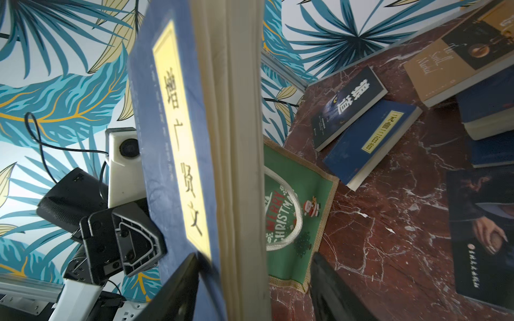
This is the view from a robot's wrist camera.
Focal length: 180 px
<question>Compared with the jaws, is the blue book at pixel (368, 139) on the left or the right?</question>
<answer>Right.</answer>
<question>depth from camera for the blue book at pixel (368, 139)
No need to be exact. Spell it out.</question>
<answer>Forty centimetres.</answer>
